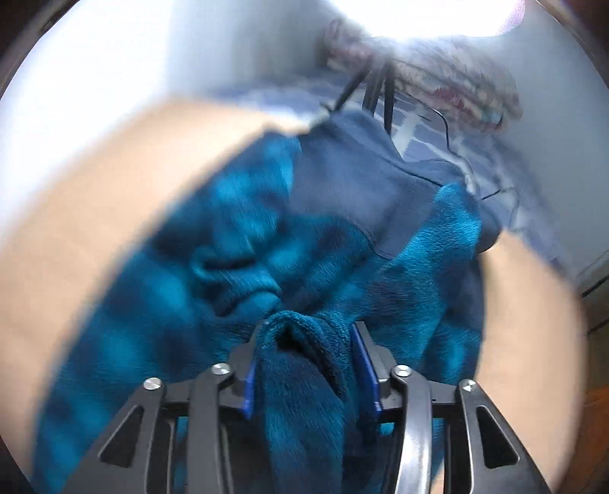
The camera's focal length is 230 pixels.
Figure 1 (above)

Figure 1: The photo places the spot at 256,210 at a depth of 16.9 cm.
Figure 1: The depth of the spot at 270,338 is 10.0 cm.
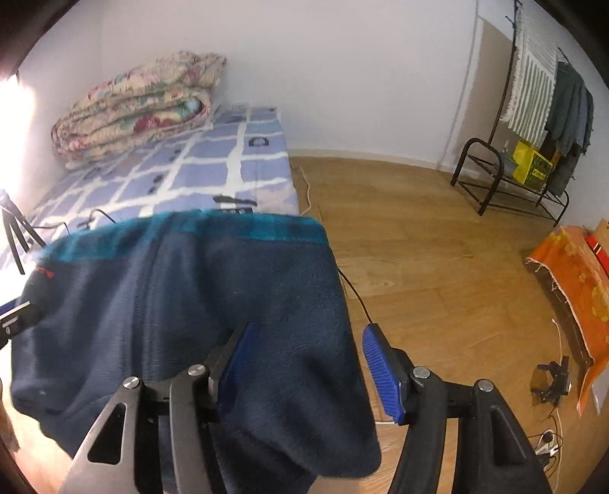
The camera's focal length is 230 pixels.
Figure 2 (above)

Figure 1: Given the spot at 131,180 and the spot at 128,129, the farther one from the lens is the spot at 128,129.
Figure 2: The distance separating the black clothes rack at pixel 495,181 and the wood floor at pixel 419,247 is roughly 76.5 cm.
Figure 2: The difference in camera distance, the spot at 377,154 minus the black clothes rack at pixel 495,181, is 43.2 cm.
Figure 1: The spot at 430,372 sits 12.4 cm from the camera.
